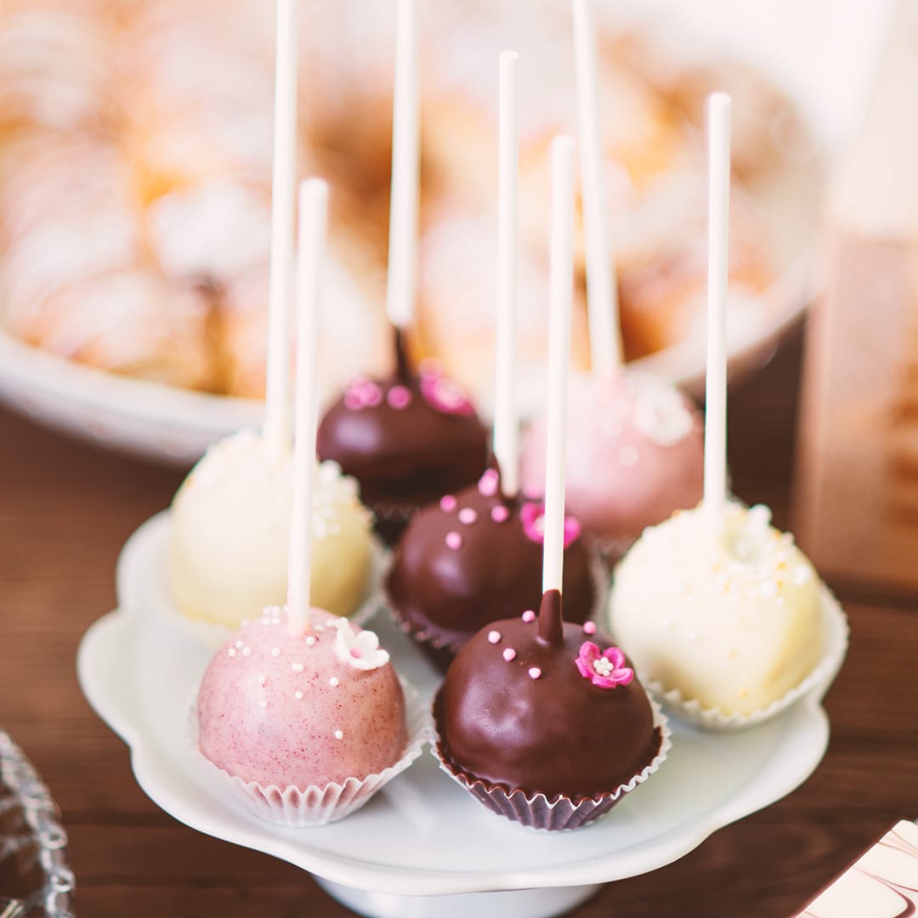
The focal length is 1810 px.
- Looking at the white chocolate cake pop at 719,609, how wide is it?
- 4.0 cm
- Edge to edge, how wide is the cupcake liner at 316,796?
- 4.0 cm
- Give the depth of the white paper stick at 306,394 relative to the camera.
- 32.2 cm
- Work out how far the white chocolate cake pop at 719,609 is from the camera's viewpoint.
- 35.8 cm
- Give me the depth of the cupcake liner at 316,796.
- 33.7 cm
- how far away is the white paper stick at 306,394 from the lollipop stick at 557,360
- 4.5 cm
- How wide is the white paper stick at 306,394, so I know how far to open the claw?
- 0.3 cm
